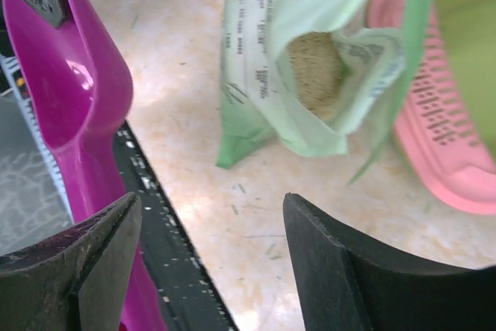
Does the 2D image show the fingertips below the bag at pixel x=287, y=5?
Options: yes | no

yes

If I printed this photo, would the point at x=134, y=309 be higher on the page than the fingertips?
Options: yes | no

no

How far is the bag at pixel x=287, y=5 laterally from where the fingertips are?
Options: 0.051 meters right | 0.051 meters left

0.051 meters right

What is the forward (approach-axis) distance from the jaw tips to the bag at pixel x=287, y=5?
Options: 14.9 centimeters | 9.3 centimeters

14.9 centimeters

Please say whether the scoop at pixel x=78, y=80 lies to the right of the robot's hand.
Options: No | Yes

No

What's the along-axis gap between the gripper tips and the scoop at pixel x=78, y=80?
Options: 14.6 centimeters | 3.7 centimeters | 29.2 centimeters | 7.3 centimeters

7.3 centimeters

